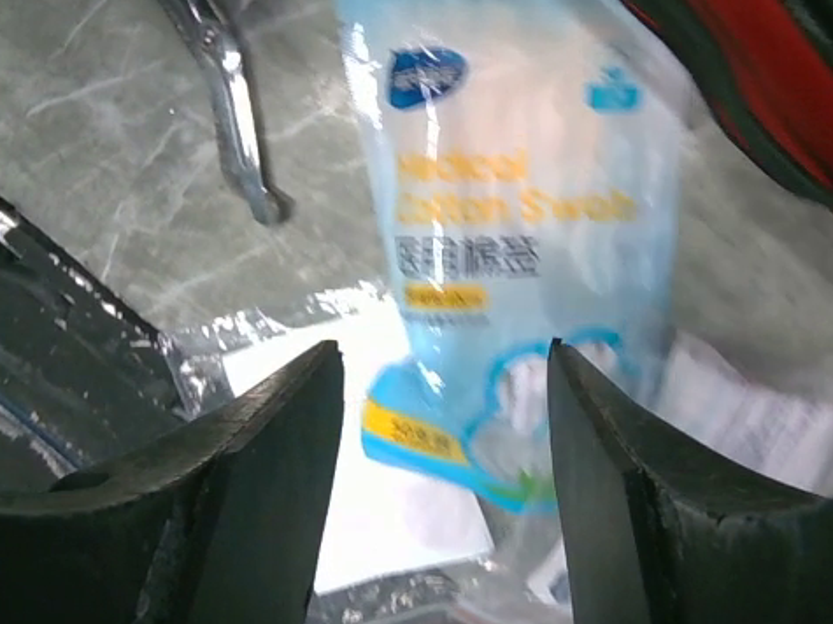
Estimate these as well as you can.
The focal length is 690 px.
Are my finger tips less than 5.2 cm off from the scissors located at (209, 32)? (yes/no)
No.

Are my finger tips less than 5 cm off from the kit located at (770, 86)? (yes/no)
No.

Are my finger tips less than 2 cm off from the blue pouch located at (507, 190)? (yes/no)
No.

